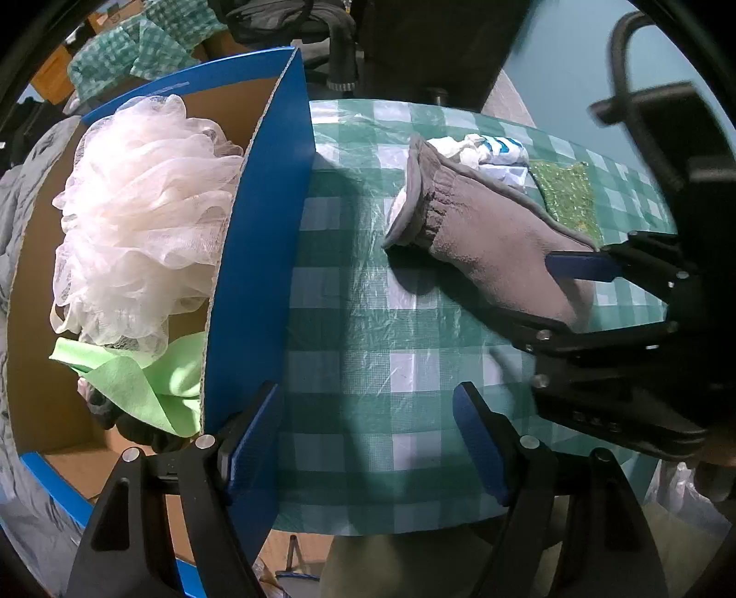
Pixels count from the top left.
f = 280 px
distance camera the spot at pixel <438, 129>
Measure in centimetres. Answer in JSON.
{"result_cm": 22.8}
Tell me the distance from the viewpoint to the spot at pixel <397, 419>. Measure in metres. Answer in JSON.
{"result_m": 0.187}
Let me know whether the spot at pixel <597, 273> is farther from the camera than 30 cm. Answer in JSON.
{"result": false}
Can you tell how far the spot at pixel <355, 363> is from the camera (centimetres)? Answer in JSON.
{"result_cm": 19.3}
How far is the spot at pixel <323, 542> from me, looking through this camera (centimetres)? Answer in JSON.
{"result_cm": 77.7}
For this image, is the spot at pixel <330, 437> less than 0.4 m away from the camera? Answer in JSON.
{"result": true}
